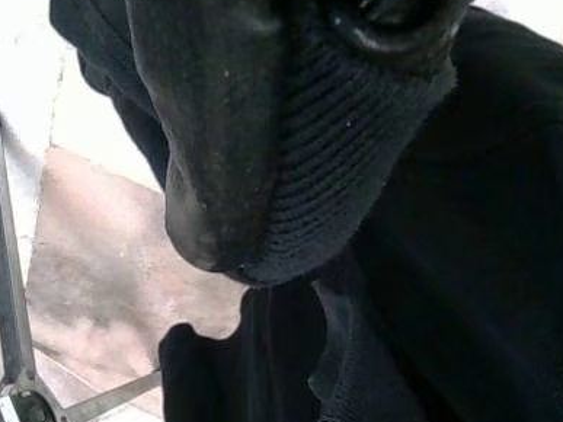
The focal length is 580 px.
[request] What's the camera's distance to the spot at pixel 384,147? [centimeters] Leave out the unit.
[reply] 7
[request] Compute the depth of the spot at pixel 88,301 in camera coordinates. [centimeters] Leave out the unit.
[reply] 79
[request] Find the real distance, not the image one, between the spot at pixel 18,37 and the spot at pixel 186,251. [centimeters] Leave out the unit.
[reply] 66
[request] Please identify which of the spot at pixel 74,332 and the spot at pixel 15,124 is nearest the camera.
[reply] spot at pixel 15,124
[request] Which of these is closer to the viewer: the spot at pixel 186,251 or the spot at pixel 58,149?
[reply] spot at pixel 186,251
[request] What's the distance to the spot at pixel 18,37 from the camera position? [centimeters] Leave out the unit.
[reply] 65
